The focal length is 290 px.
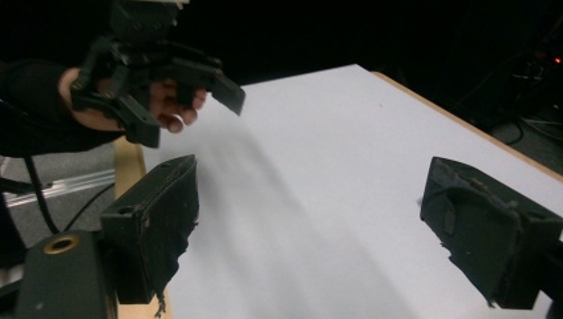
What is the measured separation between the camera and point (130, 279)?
6.5 centimetres

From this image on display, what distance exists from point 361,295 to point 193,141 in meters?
0.322

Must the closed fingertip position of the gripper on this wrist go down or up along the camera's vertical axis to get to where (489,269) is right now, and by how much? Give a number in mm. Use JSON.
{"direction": "down", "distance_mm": 21}

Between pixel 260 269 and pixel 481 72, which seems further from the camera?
pixel 481 72

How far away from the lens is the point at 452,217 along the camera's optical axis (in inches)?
3.26

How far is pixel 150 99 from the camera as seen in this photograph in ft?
0.967

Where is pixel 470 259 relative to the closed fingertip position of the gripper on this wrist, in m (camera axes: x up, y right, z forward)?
(-0.020, 0.042, -0.036)

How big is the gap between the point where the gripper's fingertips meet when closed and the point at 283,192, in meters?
0.259

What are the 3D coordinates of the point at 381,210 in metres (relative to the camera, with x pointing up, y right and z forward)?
(-0.062, 0.121, 0.345)

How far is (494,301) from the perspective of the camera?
0.071 metres

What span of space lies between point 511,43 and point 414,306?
1.439 m

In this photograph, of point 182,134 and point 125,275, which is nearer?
point 125,275

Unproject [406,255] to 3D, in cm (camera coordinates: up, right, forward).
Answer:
(-10.0, 13.1, 29.8)

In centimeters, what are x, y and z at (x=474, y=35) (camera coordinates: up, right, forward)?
(56.4, 88.2, 130.4)

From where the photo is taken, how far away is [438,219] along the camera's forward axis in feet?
0.290

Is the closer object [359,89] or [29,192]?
[359,89]

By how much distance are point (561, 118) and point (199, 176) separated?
7.144 ft

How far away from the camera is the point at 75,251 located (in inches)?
2.20

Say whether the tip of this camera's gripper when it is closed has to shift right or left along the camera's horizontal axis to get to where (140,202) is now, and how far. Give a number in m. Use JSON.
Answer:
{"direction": "left", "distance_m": 0.041}

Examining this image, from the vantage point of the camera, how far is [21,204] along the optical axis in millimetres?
1171

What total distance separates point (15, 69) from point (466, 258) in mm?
426

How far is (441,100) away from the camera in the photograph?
1531mm

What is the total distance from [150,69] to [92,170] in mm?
1306

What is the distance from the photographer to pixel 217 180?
386mm

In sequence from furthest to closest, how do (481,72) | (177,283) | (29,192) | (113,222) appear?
(481,72), (29,192), (177,283), (113,222)

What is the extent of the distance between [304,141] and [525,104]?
5.939 feet

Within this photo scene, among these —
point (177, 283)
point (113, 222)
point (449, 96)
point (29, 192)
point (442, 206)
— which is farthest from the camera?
point (449, 96)
